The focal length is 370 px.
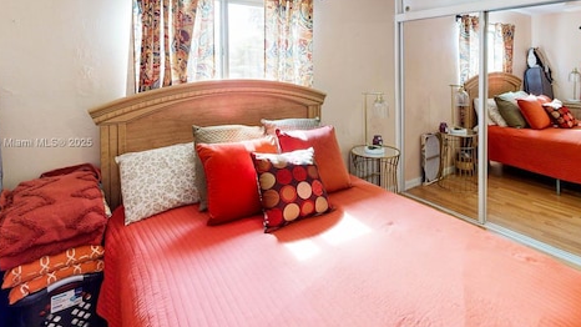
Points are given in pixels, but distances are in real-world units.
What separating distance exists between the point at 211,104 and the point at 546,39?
2526 millimetres

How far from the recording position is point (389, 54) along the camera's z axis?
12.0ft

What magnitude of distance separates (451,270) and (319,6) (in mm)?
2526

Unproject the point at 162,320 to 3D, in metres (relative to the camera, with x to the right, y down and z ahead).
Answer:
(-0.40, 0.50, 1.27)

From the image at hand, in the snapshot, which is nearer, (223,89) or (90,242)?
(90,242)

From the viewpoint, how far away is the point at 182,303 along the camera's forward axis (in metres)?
1.35

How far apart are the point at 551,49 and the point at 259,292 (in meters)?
2.71

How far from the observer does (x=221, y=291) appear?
4.60 feet

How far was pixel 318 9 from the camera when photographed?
124 inches

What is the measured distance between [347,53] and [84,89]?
2.12m

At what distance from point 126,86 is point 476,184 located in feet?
9.54

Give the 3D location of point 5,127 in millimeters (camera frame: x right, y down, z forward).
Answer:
(-1538, -201, 2198)

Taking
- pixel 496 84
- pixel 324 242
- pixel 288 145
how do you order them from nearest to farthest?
pixel 324 242 < pixel 288 145 < pixel 496 84

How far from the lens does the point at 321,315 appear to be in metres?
1.22

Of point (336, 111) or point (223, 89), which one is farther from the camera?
point (336, 111)

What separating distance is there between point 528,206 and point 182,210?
2.73m

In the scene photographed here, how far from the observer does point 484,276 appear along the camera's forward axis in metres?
1.33

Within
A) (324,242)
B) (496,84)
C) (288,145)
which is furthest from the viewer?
(496,84)

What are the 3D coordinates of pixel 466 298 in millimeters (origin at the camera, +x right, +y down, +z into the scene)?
(601, 458, 1218)

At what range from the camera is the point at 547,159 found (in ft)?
8.90

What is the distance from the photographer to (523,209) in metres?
2.98

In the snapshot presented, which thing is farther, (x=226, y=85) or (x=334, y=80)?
(x=334, y=80)

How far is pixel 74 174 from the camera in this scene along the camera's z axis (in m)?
2.21
